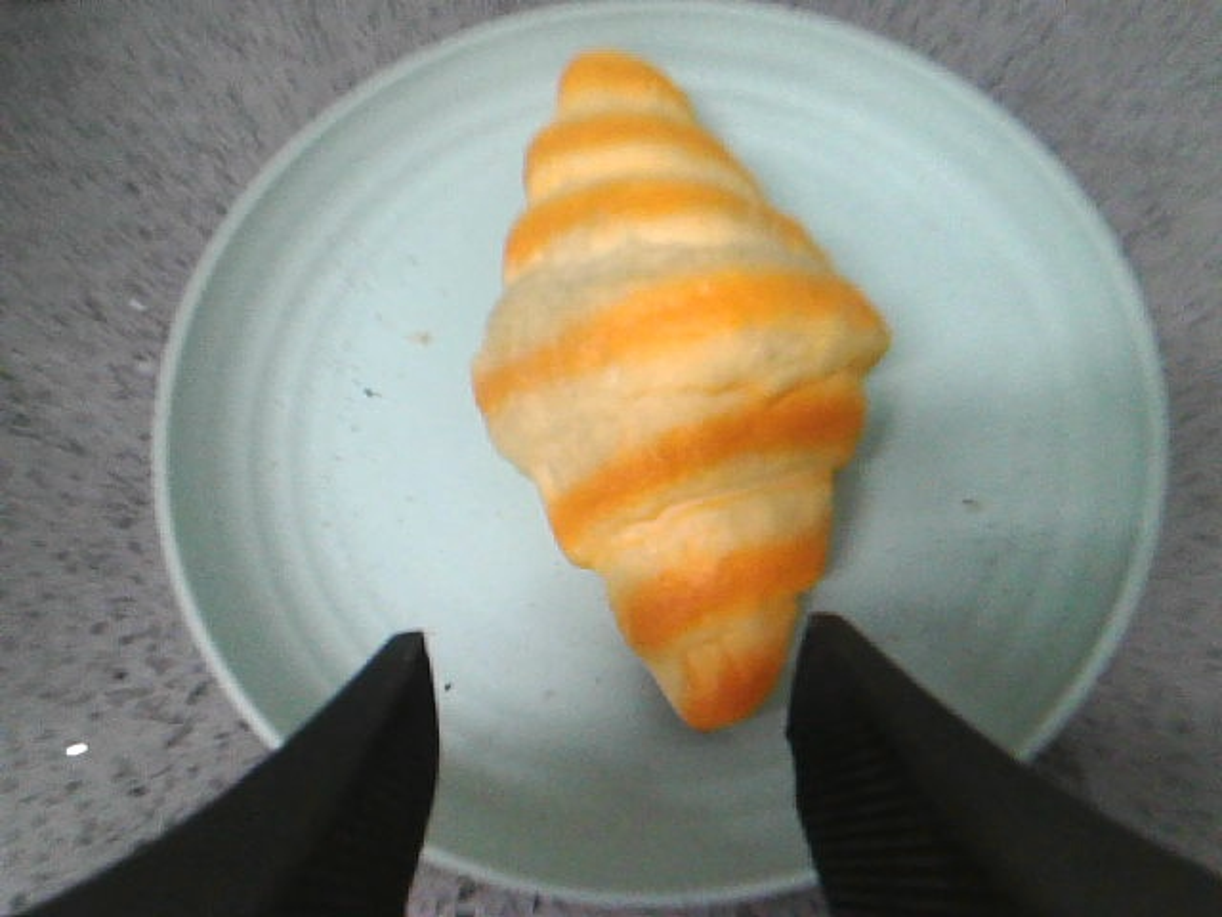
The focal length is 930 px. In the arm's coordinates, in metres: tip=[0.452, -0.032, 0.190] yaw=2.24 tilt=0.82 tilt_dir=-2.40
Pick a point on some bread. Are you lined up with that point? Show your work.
Bread: at (676, 354)
Going straight down, the gripper lands at: (653, 761)
Offset right in the picture ≈ 0.009 m
Offset up in the picture ≈ 0.067 m
Picture right, in the arm's axes = (cos(yaw), sin(yaw)) = (cos(2.24), sin(2.24)) = (-0.620, 0.784)
Picture up, in the arm's axes = (-sin(yaw), cos(yaw)) = (-0.784, -0.620)
Move = offset right * picture right + offset up * picture up = 0.009 * (-0.620, 0.784) + 0.067 * (-0.784, -0.620) = (-0.058, -0.034) m
Target = tip + move = (0.452, -0.032) + (-0.058, -0.034) = (0.394, -0.066) m
Length of the move = sqrt((-0.058)^2 + (-0.034)^2) = 0.067 m
Lined up (within 0.02 m)? 0.067 >= 0.02, so no
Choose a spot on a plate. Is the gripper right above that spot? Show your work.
Plate: at (340, 507)
Going straight down, the gripper lands at: (653, 761)
Offset right in the picture ≈ -0.067 m
Offset up in the picture ≈ 0.058 m
Picture right, in the arm's axes = (cos(yaw), sin(yaw)) = (cos(2.24), sin(2.24)) = (-0.620, 0.784)
Picture up, in the arm's axes = (-sin(yaw), cos(yaw)) = (-0.784, -0.620)
Move = offset right * picture right + offset up * picture up = -0.067 * (-0.620, 0.784) + 0.058 * (-0.784, -0.620) = (-0.004, -0.088) m
Target = tip + move = (0.452, -0.032) + (-0.004, -0.088) = (0.448, -0.120) m
Length of the move = sqrt((-0.004)^2 + (-0.088)^2) = 0.088 m
Lined up (within 0.02 m)? 0.088 >= 0.02, so no
